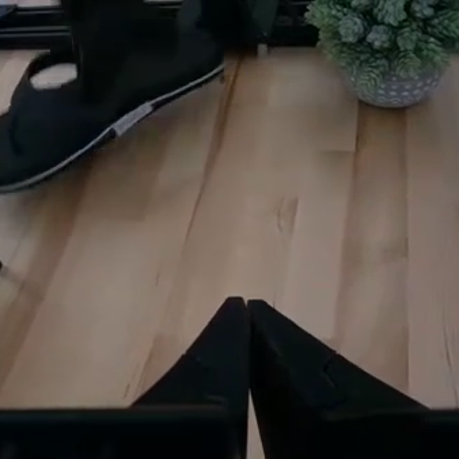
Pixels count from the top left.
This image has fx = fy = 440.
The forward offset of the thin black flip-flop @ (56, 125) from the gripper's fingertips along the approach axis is 14.2 in.
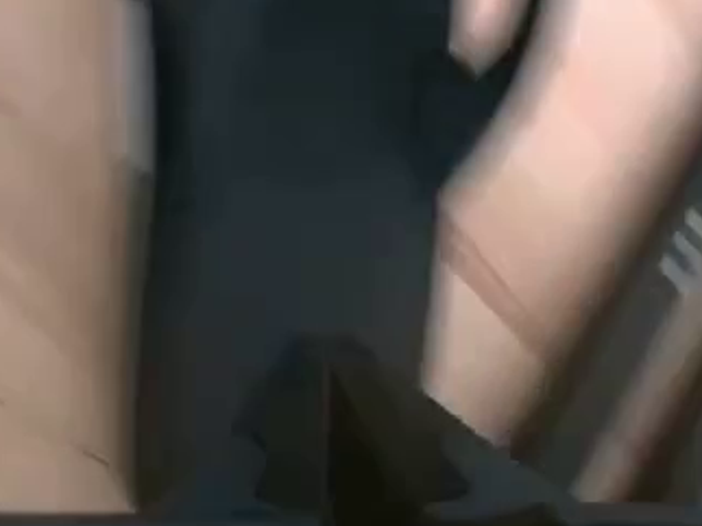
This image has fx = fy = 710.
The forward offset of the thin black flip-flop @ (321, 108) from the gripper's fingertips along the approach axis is 4.0 in.
